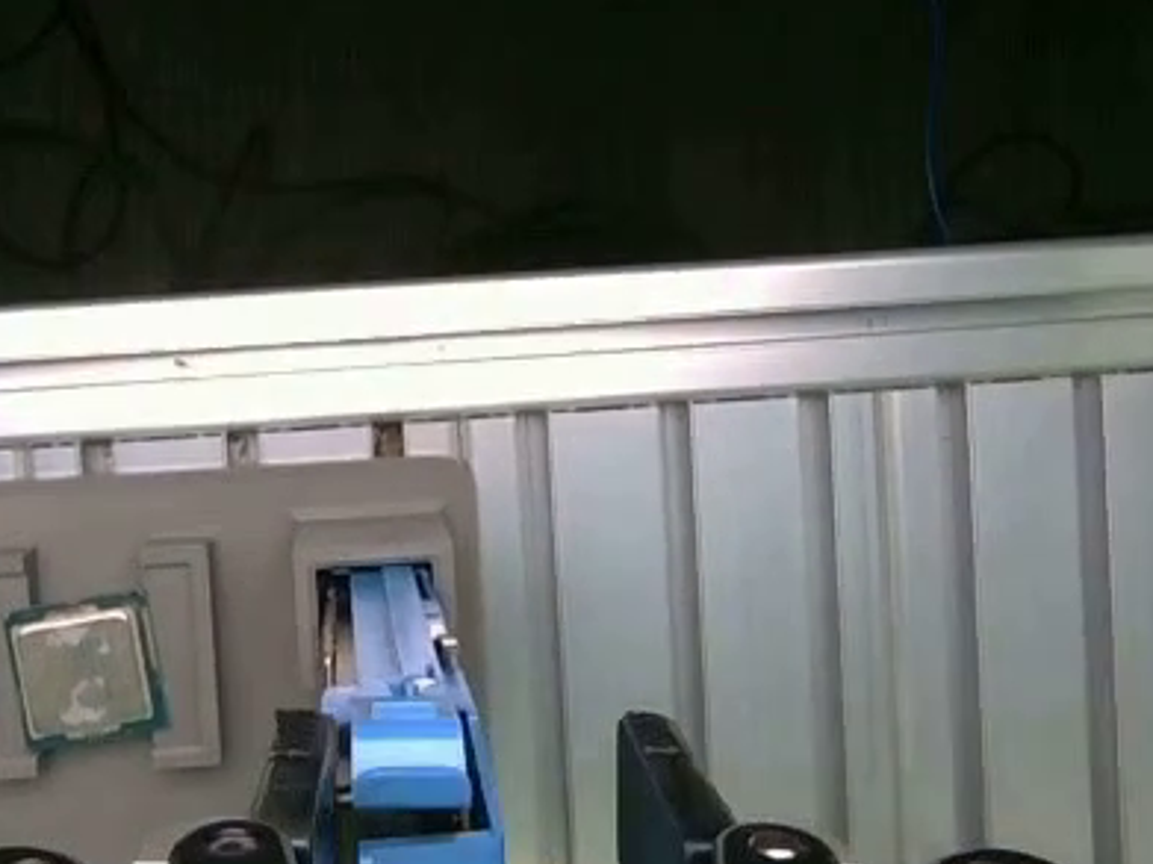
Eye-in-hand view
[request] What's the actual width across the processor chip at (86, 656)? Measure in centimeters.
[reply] roughly 3.5 cm
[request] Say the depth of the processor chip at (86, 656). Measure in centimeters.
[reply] roughly 30.0 cm
